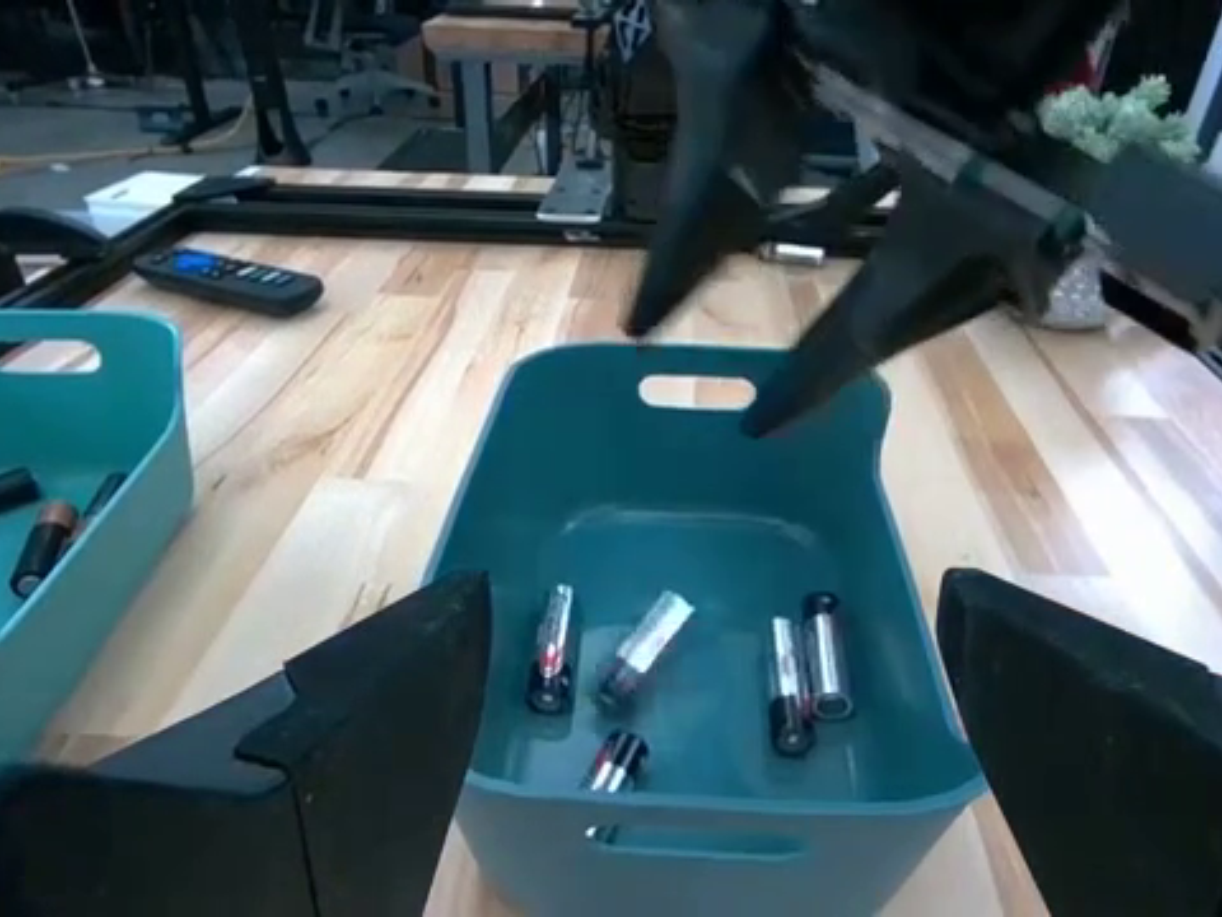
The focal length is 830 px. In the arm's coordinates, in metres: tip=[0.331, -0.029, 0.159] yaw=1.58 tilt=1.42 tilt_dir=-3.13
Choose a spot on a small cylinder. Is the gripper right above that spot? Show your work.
Small cylinder: pixel (57, 520)
Spot straight below the gripper: below the picture
Error right in the picture: about -0.246 m
Error up in the picture: about 0.190 m
Picture right, in the arm's axes = (cos(yaw), sin(yaw)) = (cos(1.58), sin(1.58)) = (-0.009, 1.000)
Picture up, in the arm's axes = (-sin(yaw), cos(yaw)) = (-1.000, -0.009)
Move = error right * picture right + error up * picture up = -0.246 * (-0.009, 1.000) + 0.190 * (-1.000, -0.009) = (-0.188, -0.248) m
Goal = tip + move = (0.331, -0.029) + (-0.188, -0.248) = (0.143, -0.277) m
Distance to move = sqrt((-0.188)^2 + (-0.248)^2) = 0.311 m
Lined up (within 0.02 m)? 0.311 >= 0.02, so no
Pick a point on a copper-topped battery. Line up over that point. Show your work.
Copper-topped battery: pixel (6, 492)
Spot straight below the gripper: below the picture
Error right in the picture: about -0.284 m
Error up in the picture: about 0.215 m
Picture right, in the arm's axes = (cos(yaw), sin(yaw)) = (cos(1.58), sin(1.58)) = (-0.009, 1.000)
Picture up, in the arm's axes = (-sin(yaw), cos(yaw)) = (-1.000, -0.009)
Move = error right * picture right + error up * picture up = -0.284 * (-0.009, 1.000) + 0.215 * (-1.000, -0.009) = (-0.212, -0.286) m
Goal = tip + move = (0.331, -0.029) + (-0.212, -0.286) = (0.119, -0.315) m
Distance to move = sqrt((-0.212)^2 + (-0.286)^2) = 0.356 m
Lined up before moving (within 0.02 m)? 0.356 >= 0.02, so no
